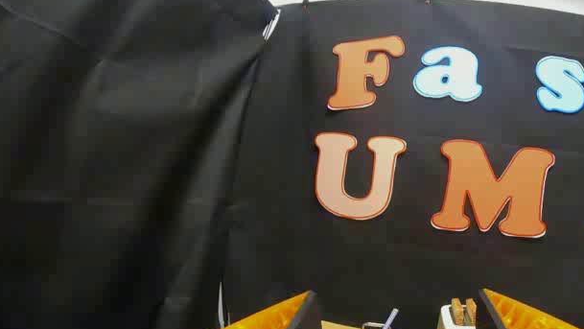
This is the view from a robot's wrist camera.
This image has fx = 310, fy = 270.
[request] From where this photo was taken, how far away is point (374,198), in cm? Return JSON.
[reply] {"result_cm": 88.8}
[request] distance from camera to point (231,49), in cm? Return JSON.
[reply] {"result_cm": 109.1}
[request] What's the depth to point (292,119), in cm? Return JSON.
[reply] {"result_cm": 108.1}
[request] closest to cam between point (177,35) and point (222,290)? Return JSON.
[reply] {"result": "point (177,35)"}
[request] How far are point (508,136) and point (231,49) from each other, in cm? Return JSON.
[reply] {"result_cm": 100.6}
